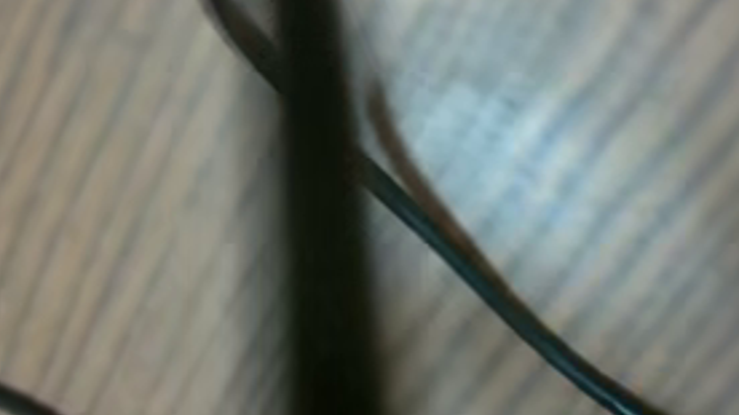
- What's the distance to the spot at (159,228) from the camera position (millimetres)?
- 213 millimetres
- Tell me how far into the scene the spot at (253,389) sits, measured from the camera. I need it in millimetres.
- 206 millimetres
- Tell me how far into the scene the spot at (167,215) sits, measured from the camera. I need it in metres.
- 0.212 metres
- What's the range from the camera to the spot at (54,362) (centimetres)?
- 22.3 centimetres
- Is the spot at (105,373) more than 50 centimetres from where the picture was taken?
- no
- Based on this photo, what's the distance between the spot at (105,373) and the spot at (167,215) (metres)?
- 0.044 metres
